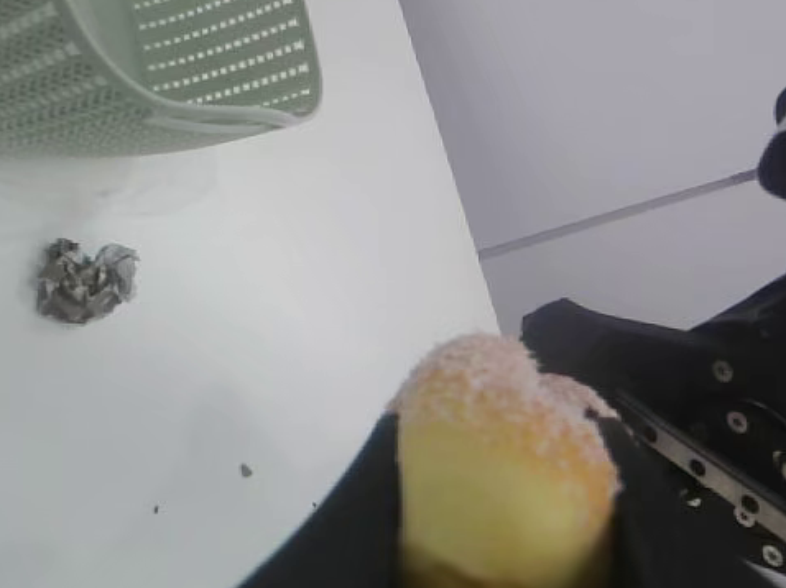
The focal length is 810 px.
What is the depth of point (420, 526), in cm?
9.1
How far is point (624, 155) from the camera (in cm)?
87.3
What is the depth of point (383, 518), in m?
0.09
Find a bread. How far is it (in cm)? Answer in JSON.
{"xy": [507, 472], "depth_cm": 9.0}
